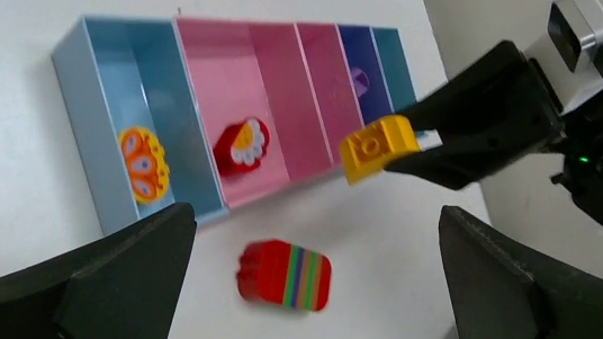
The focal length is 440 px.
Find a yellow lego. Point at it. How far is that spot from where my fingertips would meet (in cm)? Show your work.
Where the fingertips would meet: pixel (314, 215), depth ≈ 14.9 cm
Yellow lego: pixel (385, 141), depth ≈ 33.3 cm
Ahead = object depth - fingertip depth = 33.3 - 14.9 = 18.4 cm
Right of the fingertips ≈ 4.7 cm
Down from the fingertips ≈ -3.5 cm
Distance = √(ahead² + right² + down²) = √(18.4² + 4.7² + (-3.5)²) = 19.3 cm
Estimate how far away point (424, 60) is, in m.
0.855
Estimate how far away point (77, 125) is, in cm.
35.0
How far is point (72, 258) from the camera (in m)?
0.096
